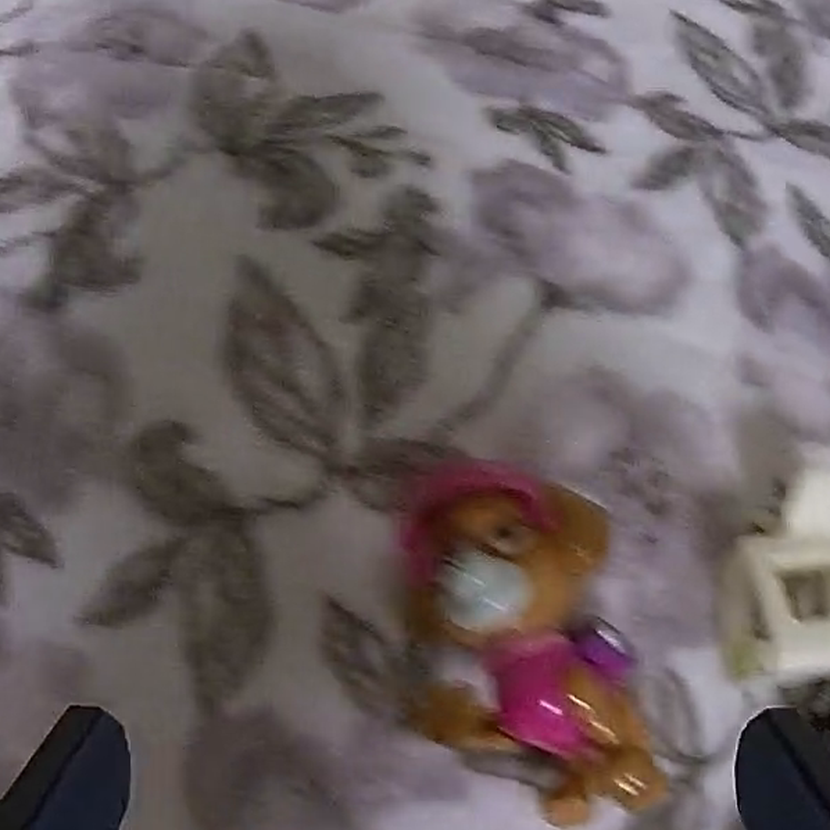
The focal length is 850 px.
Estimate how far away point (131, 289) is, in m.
0.209
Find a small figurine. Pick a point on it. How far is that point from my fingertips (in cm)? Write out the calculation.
Where the fingertips would meet: pixel (425, 709), depth ≈ 13.1 cm
Small figurine: pixel (503, 551), depth ≈ 16.7 cm
Forward = object depth - fingertip depth = 16.7 - 13.1 = 3.6 cm
Right of the fingertips ≈ 1.5 cm
Down from the fingertips ≈ -2.2 cm
Distance = sqrt(forward^2 + right^2 + down^2) = sqrt(3.6^2 + 1.5^2 + (-2.2)^2) = 4.5 cm
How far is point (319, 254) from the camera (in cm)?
21.9
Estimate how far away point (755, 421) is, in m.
0.222
